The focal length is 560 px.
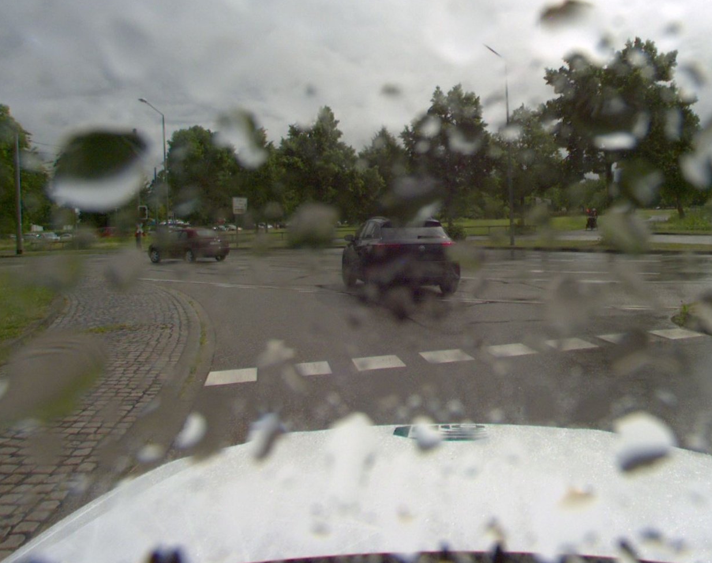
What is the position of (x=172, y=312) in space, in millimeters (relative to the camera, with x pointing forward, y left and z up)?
(9997, 2971, -455)

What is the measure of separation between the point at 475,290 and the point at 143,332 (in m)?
5.38

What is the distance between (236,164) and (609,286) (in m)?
41.9

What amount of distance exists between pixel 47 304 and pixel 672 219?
1782 inches

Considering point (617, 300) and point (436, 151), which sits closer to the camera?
point (617, 300)

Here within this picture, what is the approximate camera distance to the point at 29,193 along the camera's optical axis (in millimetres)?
63950

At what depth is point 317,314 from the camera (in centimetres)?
916

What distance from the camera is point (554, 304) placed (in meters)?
8.99

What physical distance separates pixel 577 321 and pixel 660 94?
59.0ft

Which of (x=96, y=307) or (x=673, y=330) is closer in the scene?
(x=673, y=330)

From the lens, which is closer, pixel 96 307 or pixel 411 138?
pixel 96 307

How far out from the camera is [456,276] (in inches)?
394

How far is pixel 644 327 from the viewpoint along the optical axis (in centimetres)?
694

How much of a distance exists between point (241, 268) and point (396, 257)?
11009 millimetres

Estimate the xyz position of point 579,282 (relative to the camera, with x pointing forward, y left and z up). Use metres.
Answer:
(12.19, -5.10, -0.04)

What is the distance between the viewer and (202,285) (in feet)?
47.8

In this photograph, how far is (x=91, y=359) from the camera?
657 centimetres

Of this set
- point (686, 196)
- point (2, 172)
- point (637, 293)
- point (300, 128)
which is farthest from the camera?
point (2, 172)

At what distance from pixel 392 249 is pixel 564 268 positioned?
313 inches

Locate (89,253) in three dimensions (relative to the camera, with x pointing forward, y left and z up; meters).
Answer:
(45.76, 19.81, 2.38)

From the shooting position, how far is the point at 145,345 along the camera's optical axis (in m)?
7.29

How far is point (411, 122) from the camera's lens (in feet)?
98.1

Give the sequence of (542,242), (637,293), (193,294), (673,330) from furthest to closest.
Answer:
(542,242), (193,294), (637,293), (673,330)
